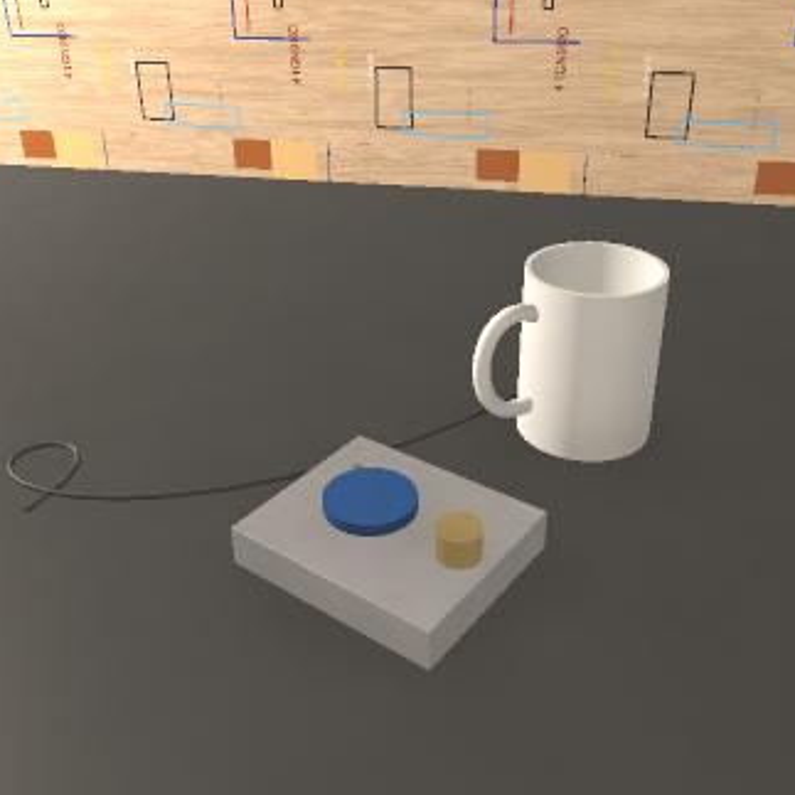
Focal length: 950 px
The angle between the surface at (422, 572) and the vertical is 90°.
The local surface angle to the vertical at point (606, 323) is 0°.
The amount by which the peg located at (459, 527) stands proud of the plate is 1.6 cm.
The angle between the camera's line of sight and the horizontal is 31°.
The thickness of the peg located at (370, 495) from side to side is 4.9 cm.
